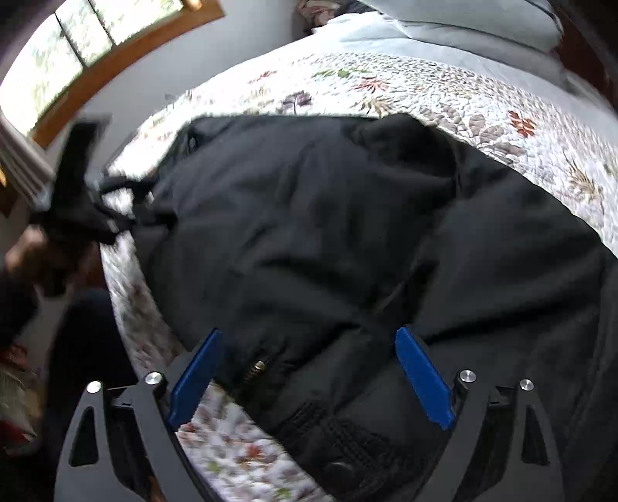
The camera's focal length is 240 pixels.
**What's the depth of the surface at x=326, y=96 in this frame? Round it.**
It's roughly 35 cm from the lens.

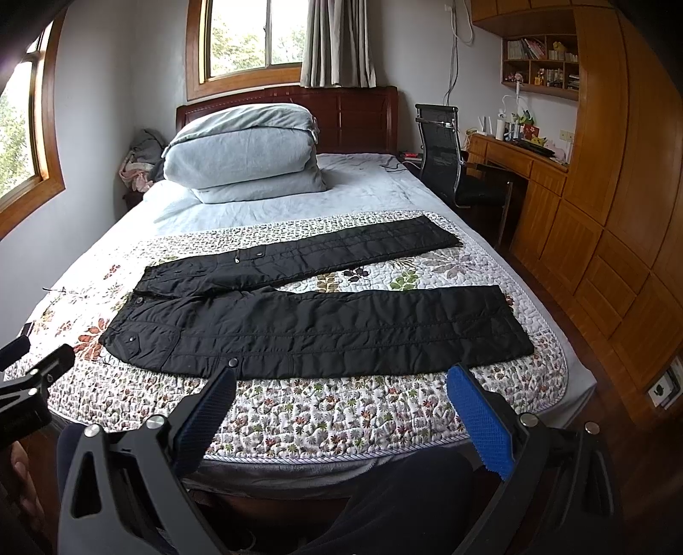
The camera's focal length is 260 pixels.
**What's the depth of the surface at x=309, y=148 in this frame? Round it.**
It's roughly 103 cm from the lens.

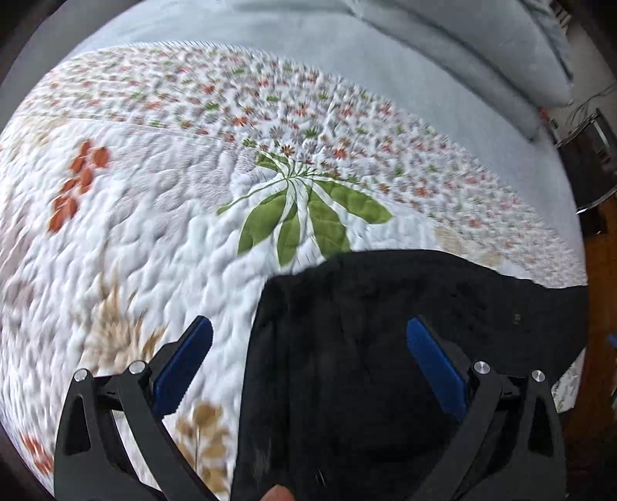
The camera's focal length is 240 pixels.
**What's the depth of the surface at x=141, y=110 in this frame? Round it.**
It's roughly 16 cm from the lens.

